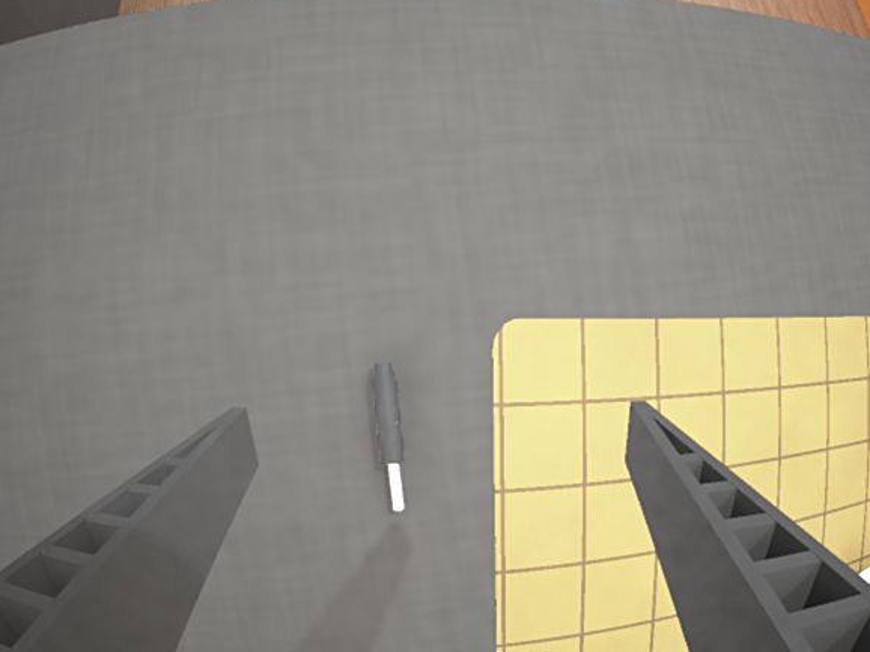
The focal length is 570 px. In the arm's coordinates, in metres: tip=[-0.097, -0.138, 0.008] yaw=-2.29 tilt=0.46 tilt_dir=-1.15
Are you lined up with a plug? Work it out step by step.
Plug: pixel (389, 426)
Where the gripper would land: (405, 408)
Error right in the picture ≈ -0.007 m
Error up in the picture ≈ -0.006 m
Picture right, in the arm's axes = (cos(yaw), sin(yaw)) = (cos(-2.29), sin(-2.29)) = (-0.659, -0.752)
Picture up, in the arm's axes = (-sin(yaw), cos(yaw)) = (0.752, -0.659)
Move = error right × picture right + error up × picture up = -0.007 × (-0.659, -0.752) + (-0.006) × (0.752, -0.659) = (0.000, 0.009) m
Target = tip + move = (-0.097, -0.138) + (0.000, 0.009) = (-0.097, -0.129) m
Distance to move = √(0.000² + 0.009²) = 0.009 m
Lined up (within 0.02 m)? 0.009 < 0.02, so yes
